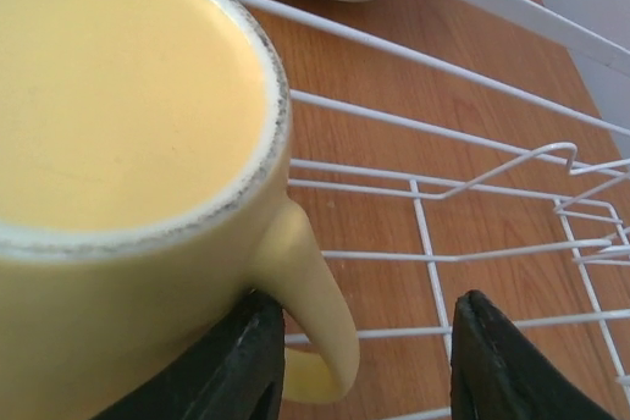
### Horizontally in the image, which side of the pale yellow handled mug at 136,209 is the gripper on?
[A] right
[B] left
[A] right

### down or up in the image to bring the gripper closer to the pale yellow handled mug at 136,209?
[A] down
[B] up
[B] up

